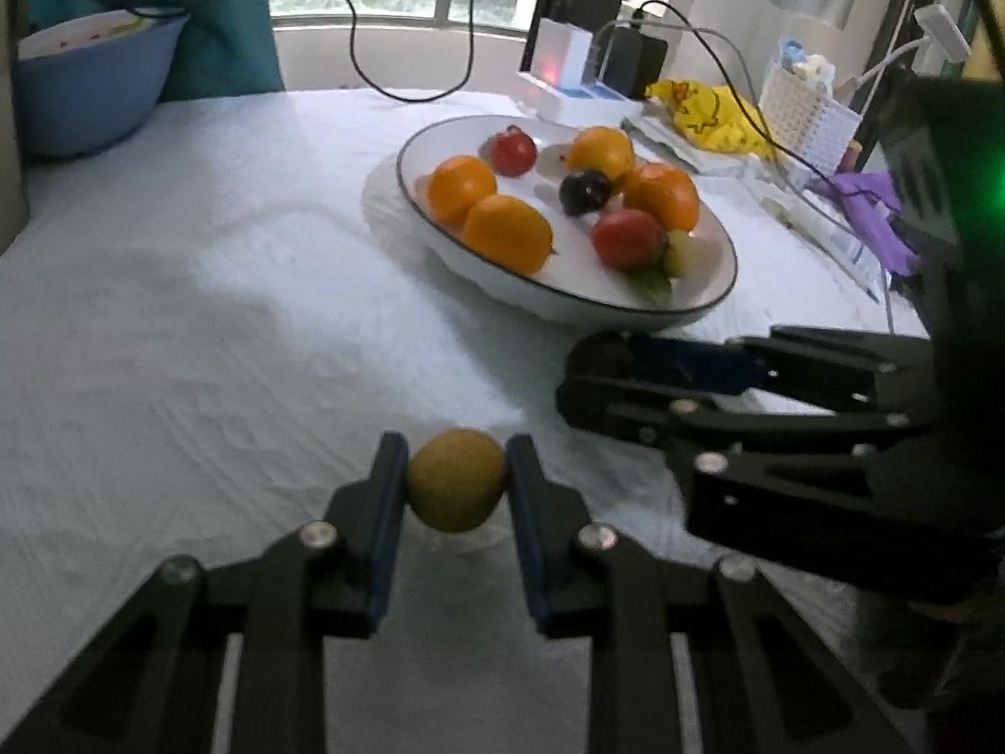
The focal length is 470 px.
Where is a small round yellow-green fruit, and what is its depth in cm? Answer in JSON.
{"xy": [457, 481], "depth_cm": 10.3}
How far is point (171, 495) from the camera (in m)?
0.114
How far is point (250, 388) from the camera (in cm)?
14.5
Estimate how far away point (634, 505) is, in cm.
14.0
